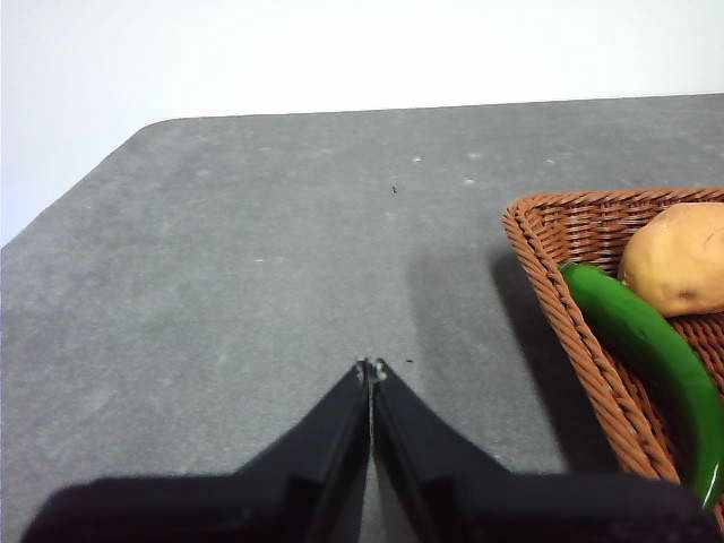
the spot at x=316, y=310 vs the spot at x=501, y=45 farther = the spot at x=501, y=45
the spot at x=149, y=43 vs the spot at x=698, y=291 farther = the spot at x=149, y=43
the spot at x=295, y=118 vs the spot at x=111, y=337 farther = the spot at x=295, y=118
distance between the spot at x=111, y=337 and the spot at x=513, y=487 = 341 millimeters
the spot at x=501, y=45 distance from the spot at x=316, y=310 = 538 millimeters
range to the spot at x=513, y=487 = 55 millimeters
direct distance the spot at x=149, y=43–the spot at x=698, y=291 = 707 millimeters
